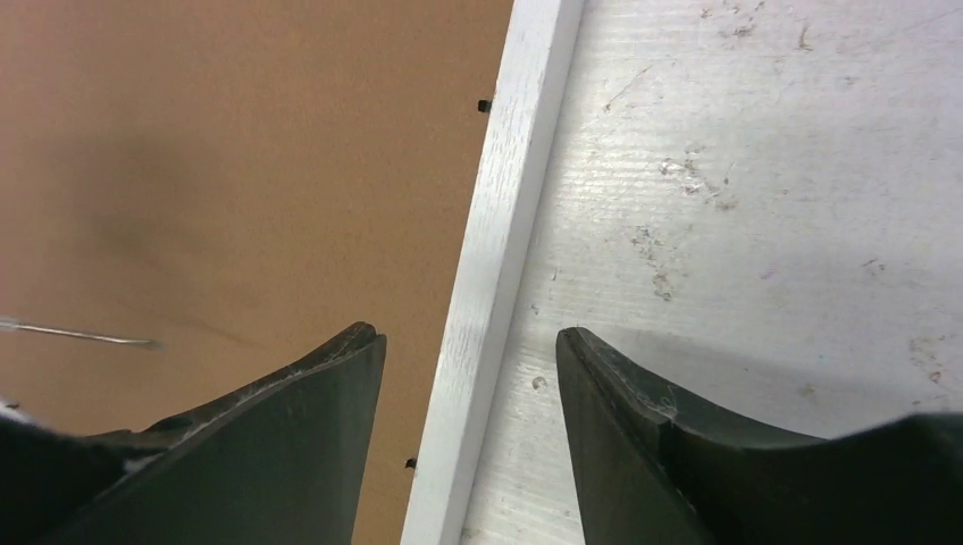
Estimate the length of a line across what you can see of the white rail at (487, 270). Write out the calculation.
Physical size ≈ 2.7 cm
Edge pixels: (457, 264), (520, 278)
Size in pixels = √((520 − 457)² + (278 − 264)²) = 65 px
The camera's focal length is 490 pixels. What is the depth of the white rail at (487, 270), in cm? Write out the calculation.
Depth = focal length × physical size / size in pixels = 490 × 2.7 / 65 = 20.4 cm
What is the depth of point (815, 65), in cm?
16.1
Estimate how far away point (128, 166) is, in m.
0.290
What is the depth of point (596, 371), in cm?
10.2
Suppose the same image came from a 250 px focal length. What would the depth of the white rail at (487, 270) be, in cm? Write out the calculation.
Depth = focal length × physical size / size in pixels = 250 × 2.7 / 65 = 10.4 cm
